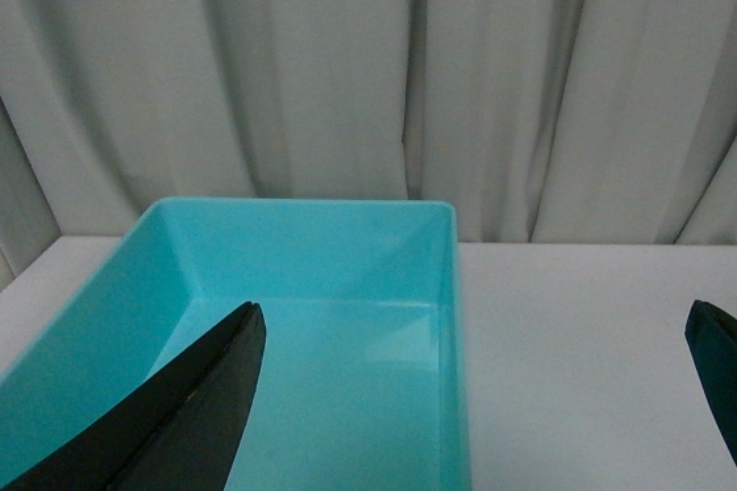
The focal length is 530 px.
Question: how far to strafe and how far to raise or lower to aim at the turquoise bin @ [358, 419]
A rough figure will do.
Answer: Move 5 centimeters left and 25 centimeters down.

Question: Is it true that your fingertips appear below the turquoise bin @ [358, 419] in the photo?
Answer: No.

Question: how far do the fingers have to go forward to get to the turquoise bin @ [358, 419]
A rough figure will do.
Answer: The turquoise bin @ [358, 419] is 16 centimeters ahead.

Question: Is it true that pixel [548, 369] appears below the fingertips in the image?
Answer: Yes.

